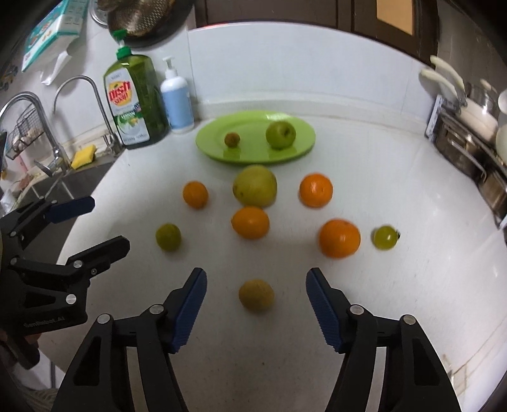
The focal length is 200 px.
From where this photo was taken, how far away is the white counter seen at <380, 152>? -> In this image, the depth of the white counter seen at <380, 152> is roughly 33 cm.
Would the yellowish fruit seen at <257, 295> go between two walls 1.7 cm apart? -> no
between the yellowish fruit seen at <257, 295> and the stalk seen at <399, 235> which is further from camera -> From the camera's viewpoint, the farther of the yellowish fruit seen at <257, 295> and the stalk seen at <399, 235> is the stalk.
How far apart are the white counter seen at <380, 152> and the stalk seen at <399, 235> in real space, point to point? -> The distance from the white counter seen at <380, 152> to the stalk seen at <399, 235> is 24 cm.
